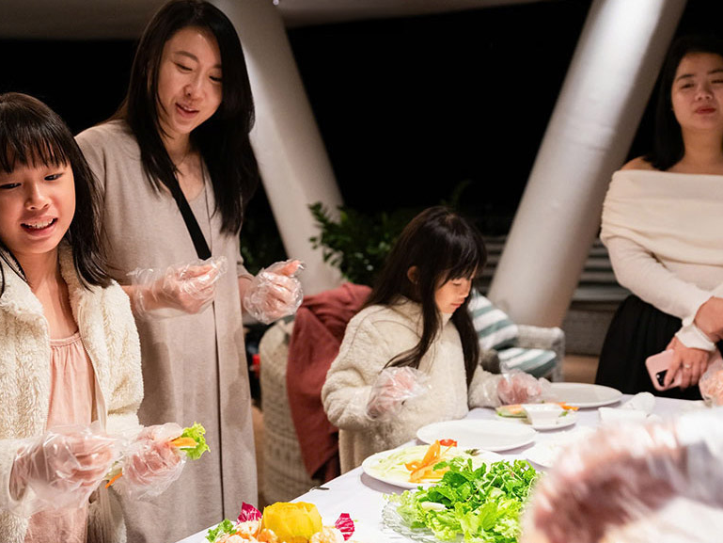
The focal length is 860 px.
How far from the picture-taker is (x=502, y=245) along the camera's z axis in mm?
7635

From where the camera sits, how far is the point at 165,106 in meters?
2.19

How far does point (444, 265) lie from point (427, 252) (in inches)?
2.6

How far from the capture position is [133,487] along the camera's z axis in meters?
1.56

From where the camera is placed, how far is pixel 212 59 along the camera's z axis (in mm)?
2212

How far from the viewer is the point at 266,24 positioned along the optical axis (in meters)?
5.26

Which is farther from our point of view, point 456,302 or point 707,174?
point 707,174

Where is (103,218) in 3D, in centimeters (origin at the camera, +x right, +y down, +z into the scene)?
(-64, -13, 213)

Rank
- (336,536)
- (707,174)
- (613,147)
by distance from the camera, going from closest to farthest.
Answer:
1. (336,536)
2. (707,174)
3. (613,147)

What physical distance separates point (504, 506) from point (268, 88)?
4058 mm

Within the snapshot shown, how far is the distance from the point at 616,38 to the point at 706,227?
1452 mm

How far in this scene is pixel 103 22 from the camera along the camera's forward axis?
6453 millimetres

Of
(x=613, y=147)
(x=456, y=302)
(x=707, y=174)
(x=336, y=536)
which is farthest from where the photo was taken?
(x=613, y=147)

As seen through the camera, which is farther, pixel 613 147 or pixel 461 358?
pixel 613 147

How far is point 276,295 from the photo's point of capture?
7.60ft

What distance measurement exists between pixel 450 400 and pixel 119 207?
43.2 inches

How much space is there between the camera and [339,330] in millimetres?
3389

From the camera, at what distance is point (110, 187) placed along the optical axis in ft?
6.91

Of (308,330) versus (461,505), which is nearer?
(461,505)

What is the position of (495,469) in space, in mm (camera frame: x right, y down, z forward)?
(271, 401, 1744)

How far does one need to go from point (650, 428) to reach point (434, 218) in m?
1.75

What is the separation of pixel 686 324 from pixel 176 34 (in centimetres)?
187

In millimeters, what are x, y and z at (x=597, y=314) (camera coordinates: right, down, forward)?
(2003, 367, 7299)
